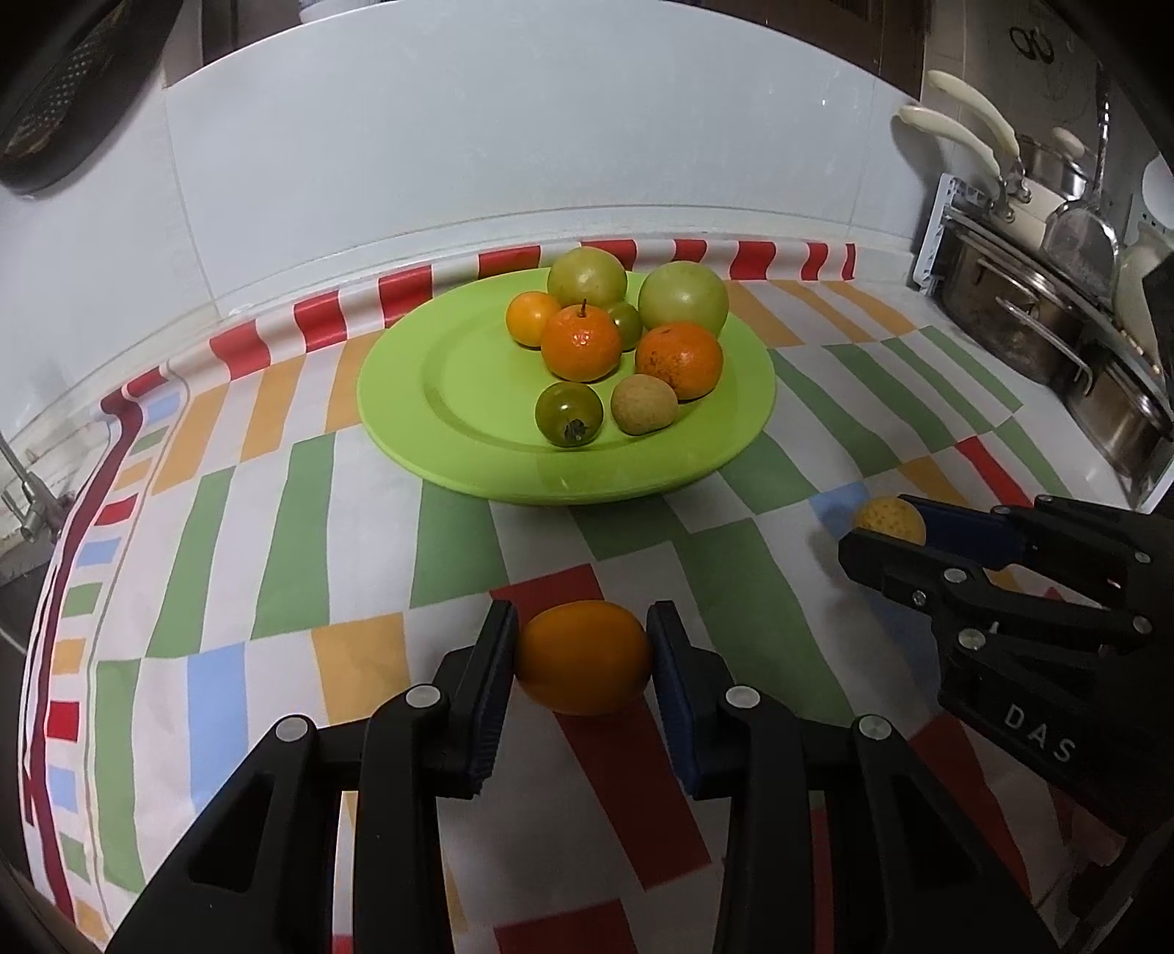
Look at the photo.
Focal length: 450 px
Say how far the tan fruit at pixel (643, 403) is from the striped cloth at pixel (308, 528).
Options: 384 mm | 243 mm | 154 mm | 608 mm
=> 154 mm
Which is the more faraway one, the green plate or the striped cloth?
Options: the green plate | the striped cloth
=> the green plate
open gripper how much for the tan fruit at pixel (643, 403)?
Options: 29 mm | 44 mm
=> 29 mm
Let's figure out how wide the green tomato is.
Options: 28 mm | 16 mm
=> 28 mm
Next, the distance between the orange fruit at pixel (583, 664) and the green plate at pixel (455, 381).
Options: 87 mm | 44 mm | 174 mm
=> 174 mm
